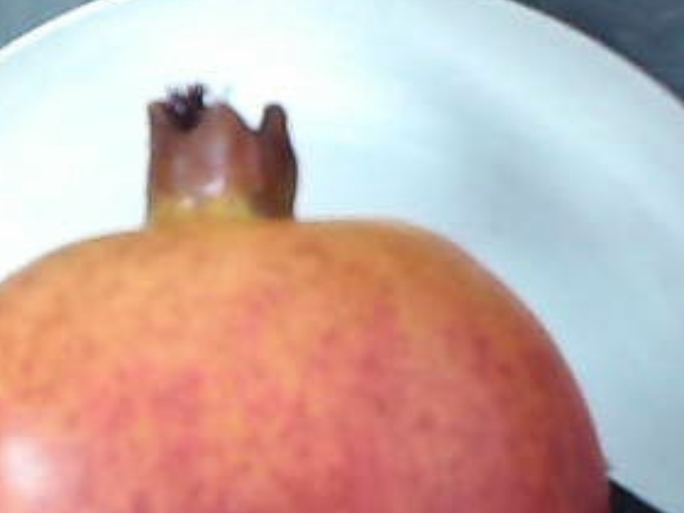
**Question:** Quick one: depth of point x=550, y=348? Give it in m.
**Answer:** 0.107

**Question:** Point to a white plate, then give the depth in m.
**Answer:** x=462, y=142, 0.215 metres

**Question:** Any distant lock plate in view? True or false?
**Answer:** false

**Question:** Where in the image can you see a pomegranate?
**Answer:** x=243, y=482

